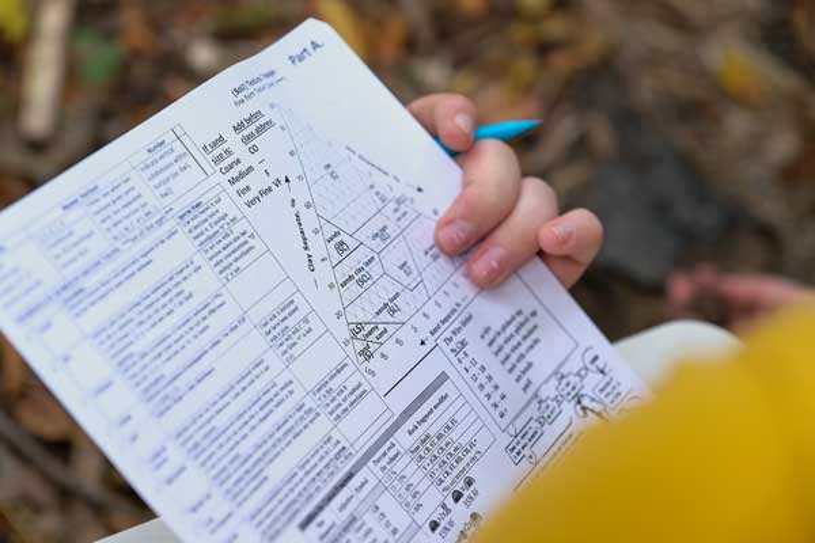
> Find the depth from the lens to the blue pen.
The z-distance from the camera to the blue pen is 0.467 m.
